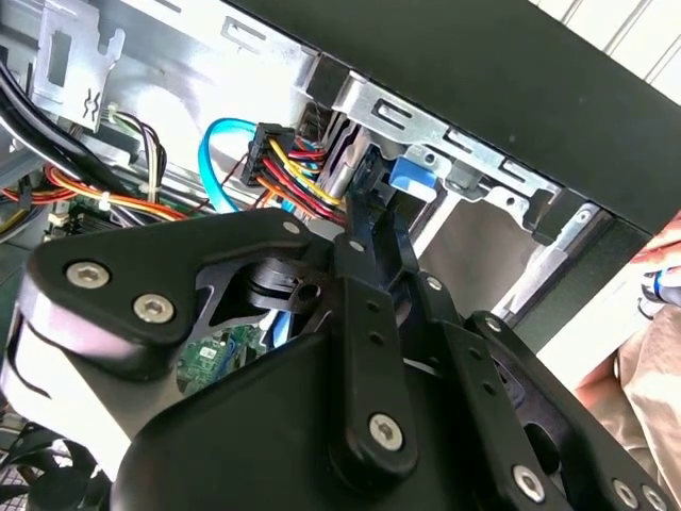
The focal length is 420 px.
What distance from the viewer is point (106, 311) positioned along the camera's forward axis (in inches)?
2.57

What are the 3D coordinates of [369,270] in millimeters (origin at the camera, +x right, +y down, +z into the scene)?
(8, 5, 114)

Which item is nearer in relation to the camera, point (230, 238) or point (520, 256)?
point (230, 238)

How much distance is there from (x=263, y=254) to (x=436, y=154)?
0.242ft

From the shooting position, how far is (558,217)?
0.147 metres

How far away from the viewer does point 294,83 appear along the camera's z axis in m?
0.121

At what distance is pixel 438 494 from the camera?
0.220ft

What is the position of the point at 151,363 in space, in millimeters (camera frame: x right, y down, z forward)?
(-30, 18, 67)

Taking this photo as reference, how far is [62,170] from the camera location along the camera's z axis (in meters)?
0.197

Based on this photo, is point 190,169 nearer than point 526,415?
No

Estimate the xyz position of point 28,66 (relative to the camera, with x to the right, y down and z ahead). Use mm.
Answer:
(-190, -114, 254)

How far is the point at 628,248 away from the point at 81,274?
16.6cm

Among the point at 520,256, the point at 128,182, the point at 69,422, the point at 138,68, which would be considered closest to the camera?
the point at 69,422

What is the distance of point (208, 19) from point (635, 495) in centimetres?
14.2

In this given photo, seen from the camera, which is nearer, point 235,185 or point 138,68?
point 138,68

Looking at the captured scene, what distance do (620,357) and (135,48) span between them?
652mm

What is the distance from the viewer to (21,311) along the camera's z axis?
68 mm

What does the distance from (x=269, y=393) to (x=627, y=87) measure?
12.8 cm

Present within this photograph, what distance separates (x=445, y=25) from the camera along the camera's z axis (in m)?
0.110

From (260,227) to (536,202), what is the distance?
0.101 m

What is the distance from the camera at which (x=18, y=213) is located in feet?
0.961

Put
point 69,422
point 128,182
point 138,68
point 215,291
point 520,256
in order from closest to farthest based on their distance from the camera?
point 69,422, point 215,291, point 520,256, point 138,68, point 128,182

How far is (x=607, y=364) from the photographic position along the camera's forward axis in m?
0.574
